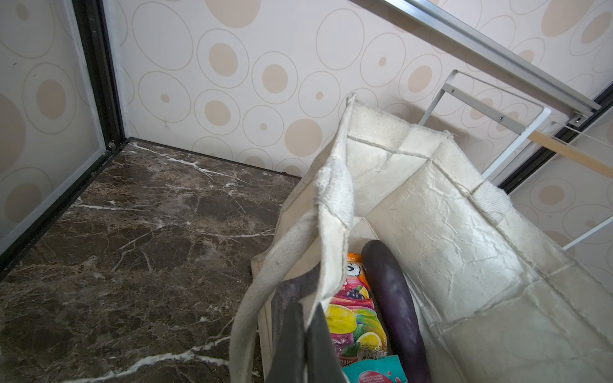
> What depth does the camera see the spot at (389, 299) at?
around 11.0 inches
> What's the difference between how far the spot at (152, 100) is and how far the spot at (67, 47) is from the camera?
around 4.7 inches
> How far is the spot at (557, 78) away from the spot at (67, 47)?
around 41.2 inches
